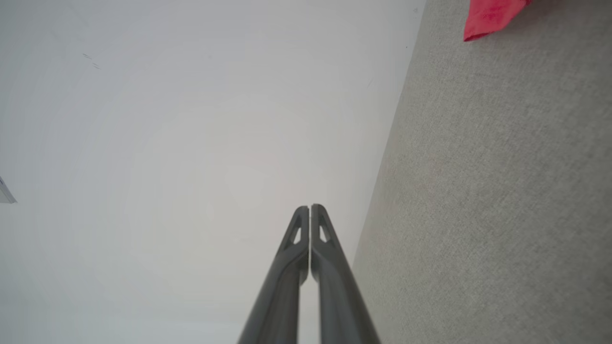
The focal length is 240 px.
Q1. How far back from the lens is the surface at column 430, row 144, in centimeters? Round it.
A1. 26 centimeters.

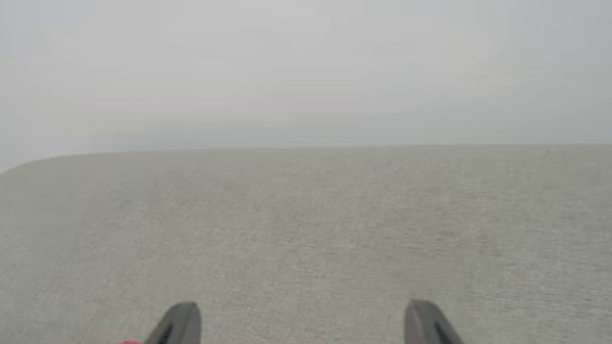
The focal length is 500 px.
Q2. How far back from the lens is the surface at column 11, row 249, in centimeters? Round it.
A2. 51 centimeters.

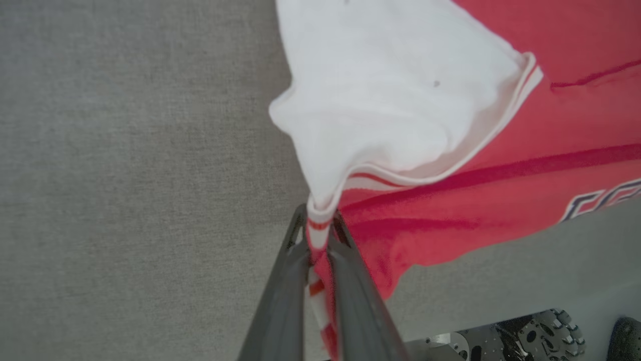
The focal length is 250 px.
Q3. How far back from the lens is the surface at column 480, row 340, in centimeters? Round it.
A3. 48 centimeters.

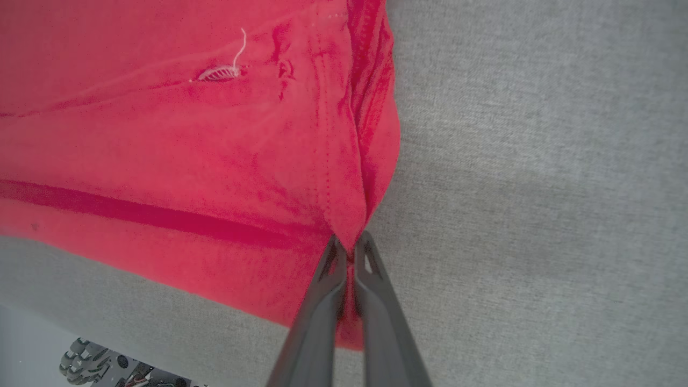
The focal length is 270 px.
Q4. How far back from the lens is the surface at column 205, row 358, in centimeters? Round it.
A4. 17 centimeters.

